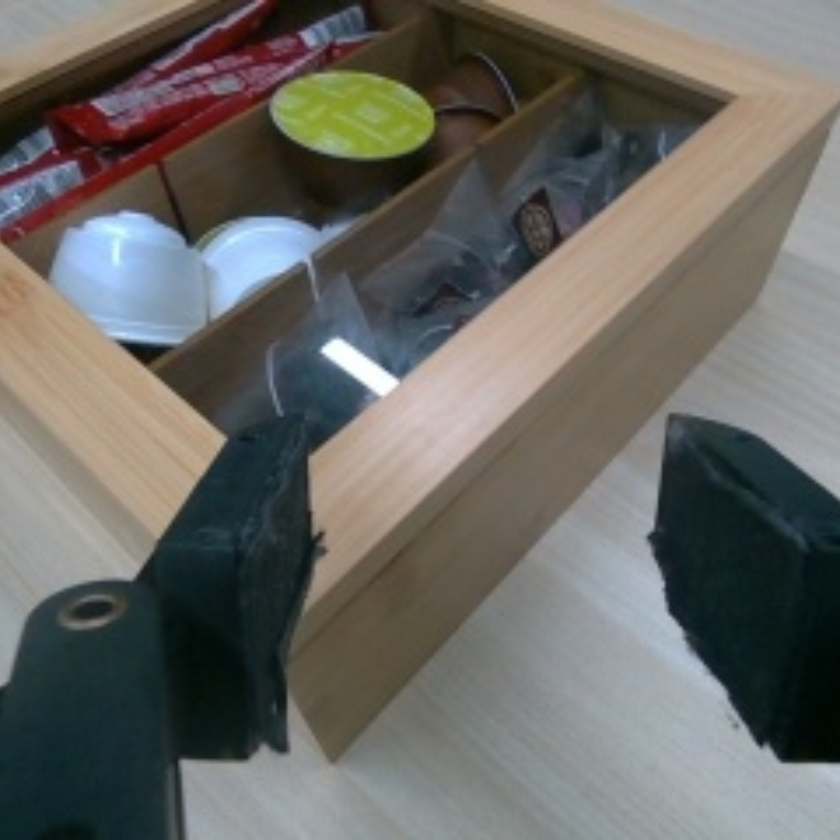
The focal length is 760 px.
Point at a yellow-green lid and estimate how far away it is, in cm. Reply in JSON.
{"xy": [351, 113], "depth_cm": 24.6}
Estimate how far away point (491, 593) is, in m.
0.23
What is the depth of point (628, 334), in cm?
19.3
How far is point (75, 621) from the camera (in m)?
0.06
